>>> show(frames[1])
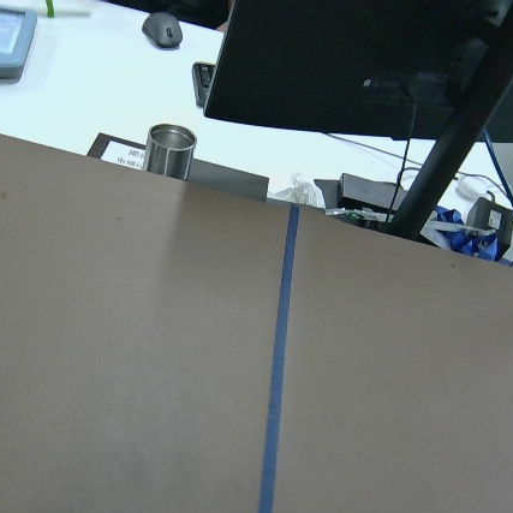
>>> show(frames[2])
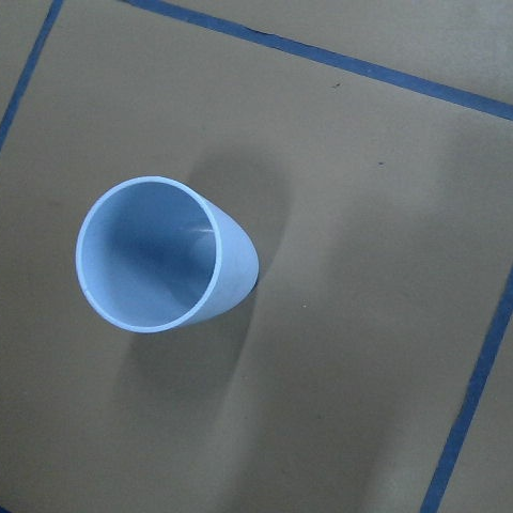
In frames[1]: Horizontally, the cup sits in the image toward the left.
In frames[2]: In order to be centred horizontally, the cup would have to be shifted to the right.
